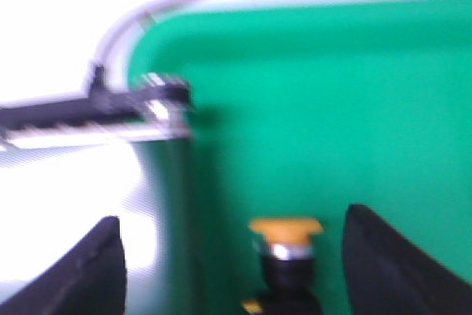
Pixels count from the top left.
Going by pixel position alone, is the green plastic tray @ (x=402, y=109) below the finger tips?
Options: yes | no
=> no
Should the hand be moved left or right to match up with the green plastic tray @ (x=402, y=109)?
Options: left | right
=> right
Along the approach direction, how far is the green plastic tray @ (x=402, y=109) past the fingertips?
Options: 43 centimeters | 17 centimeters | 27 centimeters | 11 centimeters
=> 17 centimeters
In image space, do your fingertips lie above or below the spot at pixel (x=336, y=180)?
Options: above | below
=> below
